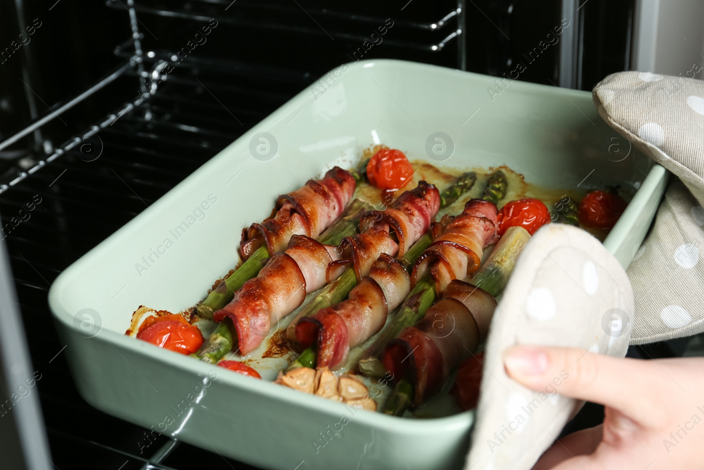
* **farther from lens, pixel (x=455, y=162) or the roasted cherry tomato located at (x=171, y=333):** Pixel (x=455, y=162)
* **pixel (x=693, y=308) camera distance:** 53 centimetres
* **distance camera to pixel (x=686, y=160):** 52 centimetres
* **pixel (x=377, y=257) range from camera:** 55 centimetres
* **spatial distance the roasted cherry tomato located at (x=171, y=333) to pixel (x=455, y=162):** 21 centimetres
